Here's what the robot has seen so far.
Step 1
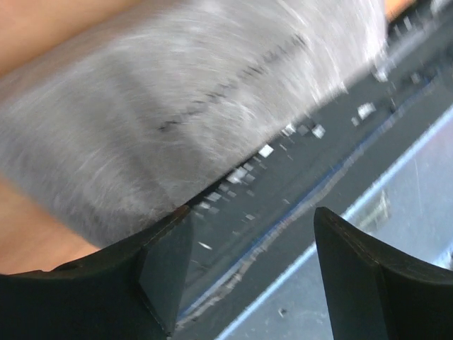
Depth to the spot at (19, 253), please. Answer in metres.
0.141 meters
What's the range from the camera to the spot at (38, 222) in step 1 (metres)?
0.138 meters
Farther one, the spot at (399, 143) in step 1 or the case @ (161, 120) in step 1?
the spot at (399, 143) in step 1
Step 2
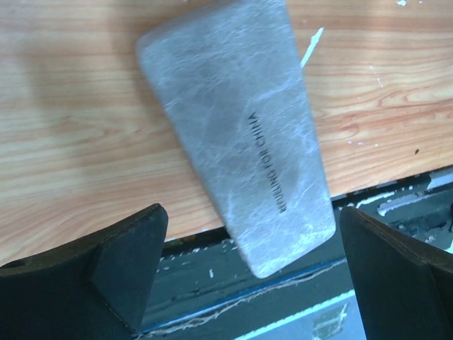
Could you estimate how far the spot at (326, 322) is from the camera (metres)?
0.325 meters
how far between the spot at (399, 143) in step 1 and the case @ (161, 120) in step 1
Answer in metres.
0.222 meters
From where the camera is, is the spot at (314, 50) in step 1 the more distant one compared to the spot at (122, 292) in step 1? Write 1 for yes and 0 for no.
1
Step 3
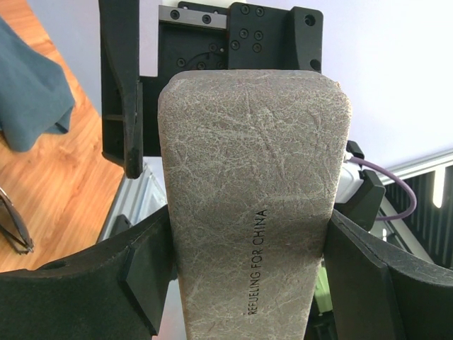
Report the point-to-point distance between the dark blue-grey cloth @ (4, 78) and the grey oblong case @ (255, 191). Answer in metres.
0.359 meters
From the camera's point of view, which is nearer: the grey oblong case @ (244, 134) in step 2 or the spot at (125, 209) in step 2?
the grey oblong case @ (244, 134) in step 2
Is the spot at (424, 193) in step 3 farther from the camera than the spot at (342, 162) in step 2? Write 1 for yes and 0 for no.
1
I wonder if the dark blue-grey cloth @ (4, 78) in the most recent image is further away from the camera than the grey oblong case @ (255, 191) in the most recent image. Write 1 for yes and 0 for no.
1
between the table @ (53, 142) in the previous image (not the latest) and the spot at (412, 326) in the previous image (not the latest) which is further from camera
the table @ (53, 142) in the previous image (not the latest)
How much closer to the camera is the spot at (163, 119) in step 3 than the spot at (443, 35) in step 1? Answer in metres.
0.118 meters
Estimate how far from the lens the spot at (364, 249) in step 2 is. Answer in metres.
0.112 meters
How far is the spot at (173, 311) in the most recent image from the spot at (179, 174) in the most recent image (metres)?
0.632 meters
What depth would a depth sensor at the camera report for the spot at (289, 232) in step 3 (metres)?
0.119 meters
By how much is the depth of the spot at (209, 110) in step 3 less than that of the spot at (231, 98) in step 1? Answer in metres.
0.021 meters
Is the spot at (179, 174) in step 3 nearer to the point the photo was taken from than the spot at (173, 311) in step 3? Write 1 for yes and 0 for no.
1
